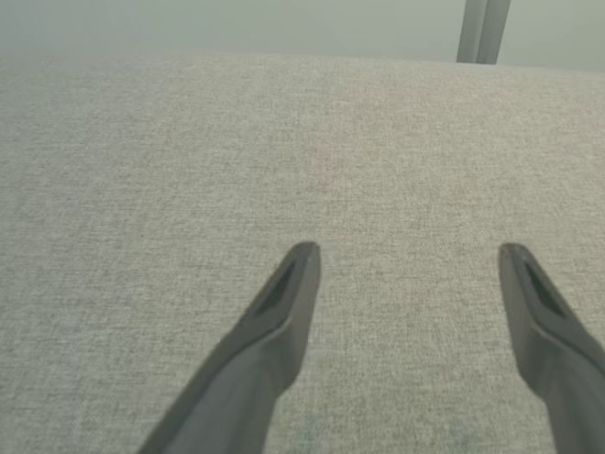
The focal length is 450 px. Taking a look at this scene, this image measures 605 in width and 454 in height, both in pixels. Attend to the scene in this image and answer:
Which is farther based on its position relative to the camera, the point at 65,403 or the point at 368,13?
the point at 368,13

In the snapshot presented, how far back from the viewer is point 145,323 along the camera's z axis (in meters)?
0.177

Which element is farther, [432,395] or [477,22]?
[477,22]

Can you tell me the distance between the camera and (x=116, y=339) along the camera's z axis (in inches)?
6.80

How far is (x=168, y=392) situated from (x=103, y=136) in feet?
0.566

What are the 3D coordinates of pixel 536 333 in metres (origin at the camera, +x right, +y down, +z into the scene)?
(0.041, 0.019, 0.072)

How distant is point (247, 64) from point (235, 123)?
0.103 meters

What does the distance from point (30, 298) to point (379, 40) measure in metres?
0.598

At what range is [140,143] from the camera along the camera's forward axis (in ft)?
0.877

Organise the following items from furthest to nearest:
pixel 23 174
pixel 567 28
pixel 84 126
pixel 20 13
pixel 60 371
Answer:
pixel 20 13 > pixel 567 28 > pixel 84 126 > pixel 23 174 > pixel 60 371

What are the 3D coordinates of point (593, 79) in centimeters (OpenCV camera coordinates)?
(24.8, -12.9, 33.9)

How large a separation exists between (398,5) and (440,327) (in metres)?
0.586

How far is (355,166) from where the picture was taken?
23.8 centimetres

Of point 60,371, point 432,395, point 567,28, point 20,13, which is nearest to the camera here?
point 432,395

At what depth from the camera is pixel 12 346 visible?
0.175 metres

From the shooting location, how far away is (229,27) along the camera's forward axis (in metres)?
0.673

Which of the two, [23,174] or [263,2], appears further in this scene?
[263,2]

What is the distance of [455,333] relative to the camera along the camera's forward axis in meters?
0.159

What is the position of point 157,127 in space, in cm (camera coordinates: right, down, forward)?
(-8.1, -5.8, 27.9)

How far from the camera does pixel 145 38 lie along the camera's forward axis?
69.9cm

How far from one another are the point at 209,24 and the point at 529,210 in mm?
599

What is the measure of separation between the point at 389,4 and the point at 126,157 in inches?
19.92

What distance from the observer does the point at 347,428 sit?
0.461 feet
